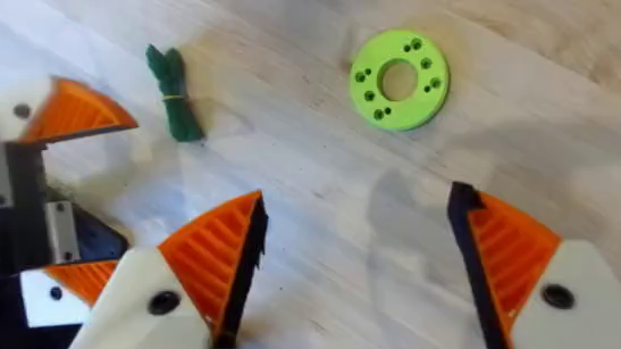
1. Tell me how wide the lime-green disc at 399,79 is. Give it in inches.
About 3.6 in
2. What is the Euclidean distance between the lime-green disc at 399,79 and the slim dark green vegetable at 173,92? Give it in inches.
About 9.3 in
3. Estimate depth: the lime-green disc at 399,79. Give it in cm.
About 39.5 cm
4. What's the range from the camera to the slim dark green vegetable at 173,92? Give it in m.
About 0.436 m
